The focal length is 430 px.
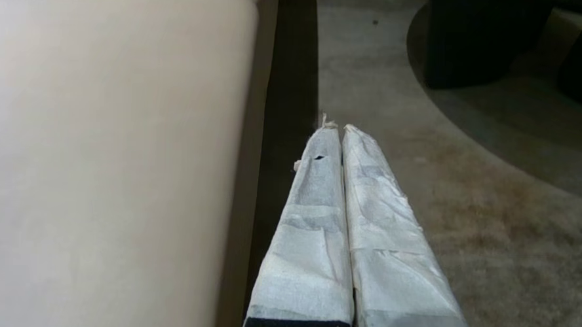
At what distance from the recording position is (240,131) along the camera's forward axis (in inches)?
18.62

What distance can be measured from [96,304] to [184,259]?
7.1 cm

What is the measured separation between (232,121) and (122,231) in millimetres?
169

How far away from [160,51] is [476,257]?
0.69 metres

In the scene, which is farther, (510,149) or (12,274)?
(510,149)

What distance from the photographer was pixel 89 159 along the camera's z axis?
41.4 cm

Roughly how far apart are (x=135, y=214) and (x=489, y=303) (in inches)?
26.64

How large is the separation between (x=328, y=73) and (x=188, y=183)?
2.945 ft

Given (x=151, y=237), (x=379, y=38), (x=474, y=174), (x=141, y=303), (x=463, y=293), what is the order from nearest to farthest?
(x=141, y=303) → (x=151, y=237) → (x=463, y=293) → (x=474, y=174) → (x=379, y=38)

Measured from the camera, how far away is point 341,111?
3.682 ft

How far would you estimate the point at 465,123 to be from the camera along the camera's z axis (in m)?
1.09

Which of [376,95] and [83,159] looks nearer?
[83,159]

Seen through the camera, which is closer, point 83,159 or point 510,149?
point 83,159

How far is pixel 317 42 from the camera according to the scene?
1338 millimetres

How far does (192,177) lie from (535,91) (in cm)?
110.9

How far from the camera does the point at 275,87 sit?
3.847ft

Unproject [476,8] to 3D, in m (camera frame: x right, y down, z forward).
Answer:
(0.425, -0.357, 0.960)

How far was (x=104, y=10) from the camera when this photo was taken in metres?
0.62

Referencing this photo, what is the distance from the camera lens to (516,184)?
3.128ft

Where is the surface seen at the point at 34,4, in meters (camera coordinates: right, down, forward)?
(-0.383, -0.238, 0.637)

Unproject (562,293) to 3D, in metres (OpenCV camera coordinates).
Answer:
(0.511, 0.246, 0.783)

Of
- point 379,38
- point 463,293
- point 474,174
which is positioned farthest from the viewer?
point 379,38

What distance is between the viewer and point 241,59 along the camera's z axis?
21.62 inches
